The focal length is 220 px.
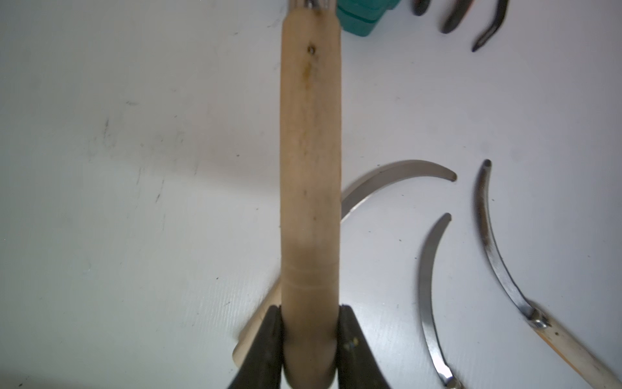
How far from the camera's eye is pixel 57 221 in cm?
21.4

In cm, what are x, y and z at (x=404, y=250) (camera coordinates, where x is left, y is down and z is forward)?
(-10.1, 5.7, 23.4)

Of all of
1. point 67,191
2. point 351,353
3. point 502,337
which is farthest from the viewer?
point 502,337

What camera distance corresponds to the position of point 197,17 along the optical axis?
22.8 centimetres

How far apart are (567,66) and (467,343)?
31.9cm

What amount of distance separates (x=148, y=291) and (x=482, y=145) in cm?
38.4

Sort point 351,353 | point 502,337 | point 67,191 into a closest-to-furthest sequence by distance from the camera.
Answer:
point 351,353
point 67,191
point 502,337

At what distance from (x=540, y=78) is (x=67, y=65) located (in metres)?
0.513

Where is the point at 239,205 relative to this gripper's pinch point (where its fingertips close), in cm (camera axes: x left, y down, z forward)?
(7.3, -3.9, 12.9)

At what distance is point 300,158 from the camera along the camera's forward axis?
0.212 feet

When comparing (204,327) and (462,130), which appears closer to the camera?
(204,327)

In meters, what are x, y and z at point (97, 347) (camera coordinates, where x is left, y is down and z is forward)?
(0.209, 0.141, 0.213)

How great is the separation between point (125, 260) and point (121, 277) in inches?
0.65

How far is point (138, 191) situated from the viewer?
0.719 ft

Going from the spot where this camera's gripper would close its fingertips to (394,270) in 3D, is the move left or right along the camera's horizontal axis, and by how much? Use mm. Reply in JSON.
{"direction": "right", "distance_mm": 90}

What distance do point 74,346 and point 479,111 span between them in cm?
47.9

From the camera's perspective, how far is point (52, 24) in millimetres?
219

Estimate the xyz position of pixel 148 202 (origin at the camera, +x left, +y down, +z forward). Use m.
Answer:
(0.163, 0.009, 0.219)

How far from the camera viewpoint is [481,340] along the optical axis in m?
0.237

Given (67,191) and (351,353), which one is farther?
(67,191)

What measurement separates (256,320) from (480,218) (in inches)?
10.28

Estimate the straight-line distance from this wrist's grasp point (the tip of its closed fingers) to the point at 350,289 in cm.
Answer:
14.7

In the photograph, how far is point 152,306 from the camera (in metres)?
0.217

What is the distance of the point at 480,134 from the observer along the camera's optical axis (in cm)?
24.4

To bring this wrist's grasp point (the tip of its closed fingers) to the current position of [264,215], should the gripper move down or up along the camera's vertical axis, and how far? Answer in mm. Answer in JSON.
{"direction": "up", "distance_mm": 29}

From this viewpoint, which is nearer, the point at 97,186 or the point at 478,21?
the point at 97,186

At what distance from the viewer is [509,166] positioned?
24.5 centimetres
